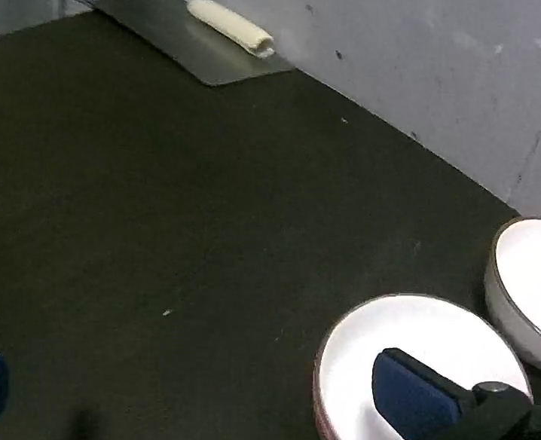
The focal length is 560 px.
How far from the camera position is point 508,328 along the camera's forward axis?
0.766ft

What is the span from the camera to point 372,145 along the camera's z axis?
0.366 metres

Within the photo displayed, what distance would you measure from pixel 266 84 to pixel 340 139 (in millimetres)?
78

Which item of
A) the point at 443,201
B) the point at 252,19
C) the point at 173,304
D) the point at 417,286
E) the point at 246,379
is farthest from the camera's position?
the point at 252,19

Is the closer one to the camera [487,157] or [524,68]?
[524,68]

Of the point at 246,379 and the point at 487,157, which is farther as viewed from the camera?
the point at 487,157

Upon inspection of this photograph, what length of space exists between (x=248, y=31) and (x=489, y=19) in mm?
195

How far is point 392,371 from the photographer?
0.458ft

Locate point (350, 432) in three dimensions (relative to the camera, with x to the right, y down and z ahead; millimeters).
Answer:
(28, 71, 179)

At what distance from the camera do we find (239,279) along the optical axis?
26.8cm

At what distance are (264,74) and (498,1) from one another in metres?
0.185

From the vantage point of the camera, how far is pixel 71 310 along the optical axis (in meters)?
0.240

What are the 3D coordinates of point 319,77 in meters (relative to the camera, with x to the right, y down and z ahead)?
(0.039, -0.108, 0.420)

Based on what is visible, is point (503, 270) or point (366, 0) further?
point (366, 0)

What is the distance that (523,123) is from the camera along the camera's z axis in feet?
1.036

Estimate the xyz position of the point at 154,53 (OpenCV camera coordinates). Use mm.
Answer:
(-88, -129, 419)

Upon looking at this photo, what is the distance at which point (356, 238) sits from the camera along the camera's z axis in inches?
11.82

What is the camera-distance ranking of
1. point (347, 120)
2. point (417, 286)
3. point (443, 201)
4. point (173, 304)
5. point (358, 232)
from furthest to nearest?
point (347, 120)
point (443, 201)
point (358, 232)
point (417, 286)
point (173, 304)

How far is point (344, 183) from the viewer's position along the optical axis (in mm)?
332

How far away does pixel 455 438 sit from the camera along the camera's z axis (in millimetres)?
83

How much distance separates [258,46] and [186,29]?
67 mm

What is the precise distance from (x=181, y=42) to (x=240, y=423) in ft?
1.021

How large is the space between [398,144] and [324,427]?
0.235 metres
